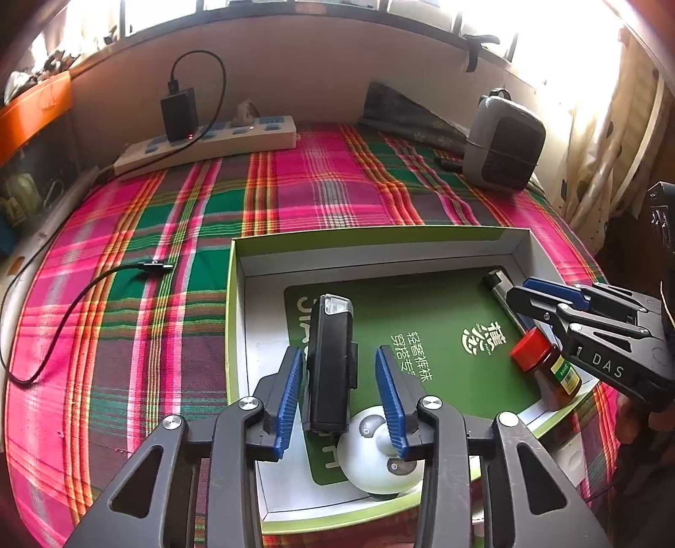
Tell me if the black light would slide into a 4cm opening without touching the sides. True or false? True
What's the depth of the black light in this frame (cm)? About 11.0cm
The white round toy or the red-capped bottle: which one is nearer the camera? The white round toy
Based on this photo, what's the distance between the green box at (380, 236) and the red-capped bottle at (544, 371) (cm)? About 14.4cm
